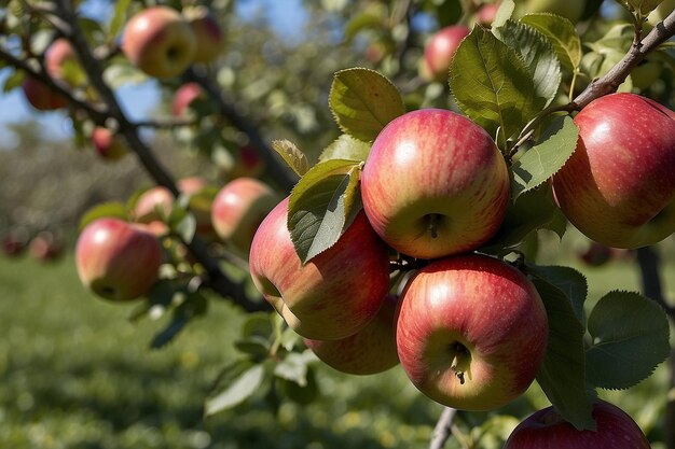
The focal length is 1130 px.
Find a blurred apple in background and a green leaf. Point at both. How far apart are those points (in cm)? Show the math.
Blurred apple in background: pixel (160, 42), depth ≈ 115.3 cm
Green leaf: pixel (564, 359), depth ≈ 58.3 cm
Offset across the image ≈ 39.2 cm
Depth offset = 115.3 − 58.3 = 57.0 cm
Straight-line distance = √(offset across the image² + depth offset²) = √(39.2² + 57.0²) = 69.2 cm
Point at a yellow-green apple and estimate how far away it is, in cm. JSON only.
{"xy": [471, 332], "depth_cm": 55.6}
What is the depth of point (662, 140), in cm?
57.1
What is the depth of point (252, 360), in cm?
87.0
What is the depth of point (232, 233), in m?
1.074
